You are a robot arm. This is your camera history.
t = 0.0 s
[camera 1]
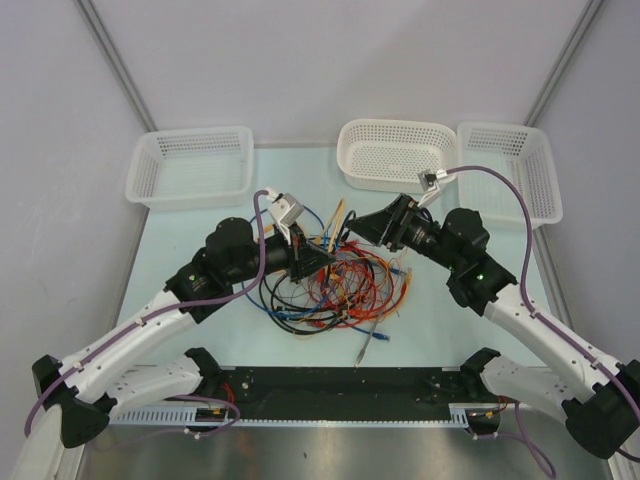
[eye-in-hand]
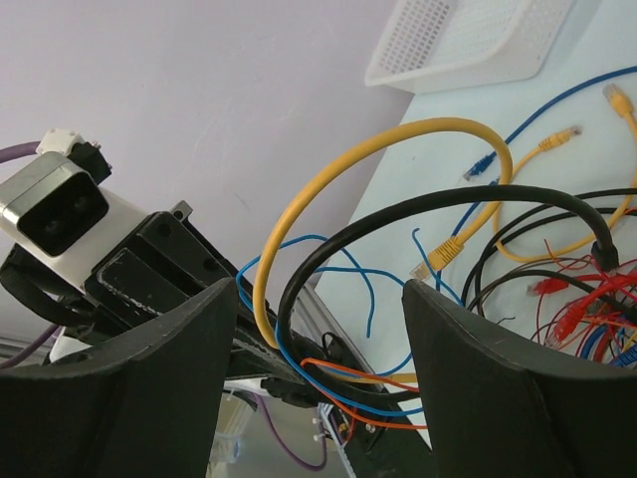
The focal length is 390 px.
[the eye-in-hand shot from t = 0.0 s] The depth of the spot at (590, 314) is 13.7 inches.
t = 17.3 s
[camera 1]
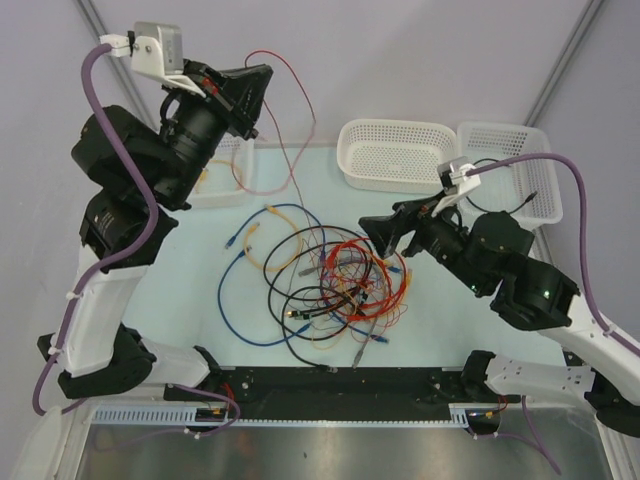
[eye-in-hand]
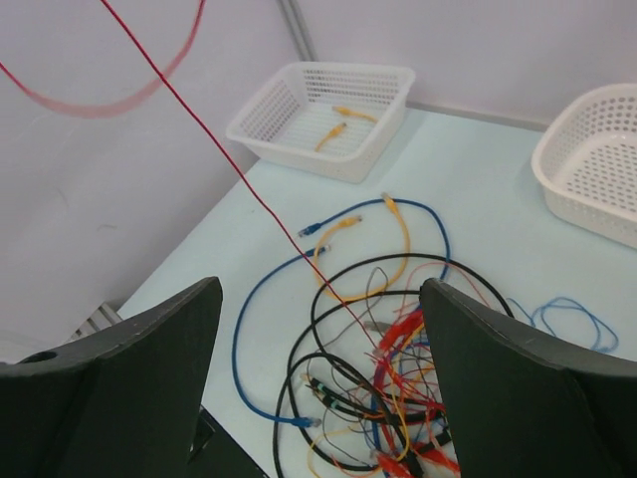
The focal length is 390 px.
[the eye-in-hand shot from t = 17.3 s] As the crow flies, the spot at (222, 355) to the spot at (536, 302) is 18.8 inches.
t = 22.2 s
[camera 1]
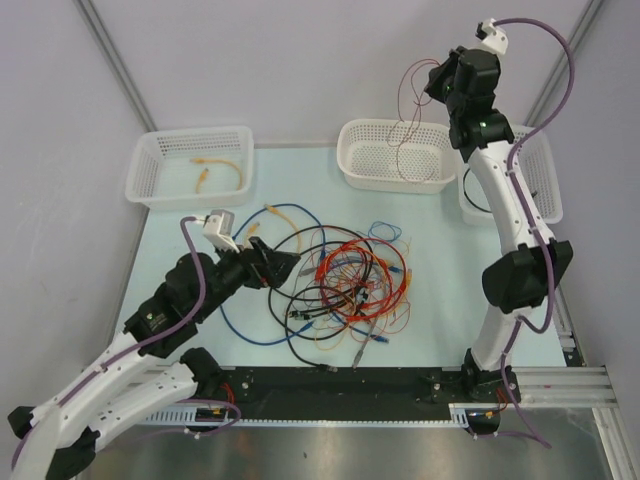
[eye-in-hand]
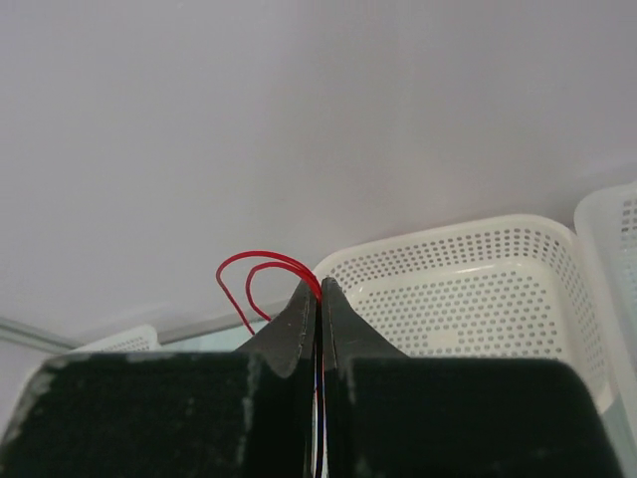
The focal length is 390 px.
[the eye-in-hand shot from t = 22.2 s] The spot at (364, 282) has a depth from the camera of 23.8 inches.
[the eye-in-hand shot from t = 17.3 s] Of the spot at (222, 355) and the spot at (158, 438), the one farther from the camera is the spot at (222, 355).
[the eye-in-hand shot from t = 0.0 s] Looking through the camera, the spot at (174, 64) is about 25.9 inches away.
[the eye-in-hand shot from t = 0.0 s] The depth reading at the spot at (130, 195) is 27.7 inches.
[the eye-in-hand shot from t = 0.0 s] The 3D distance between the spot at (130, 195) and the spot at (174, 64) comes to 9.6 inches.
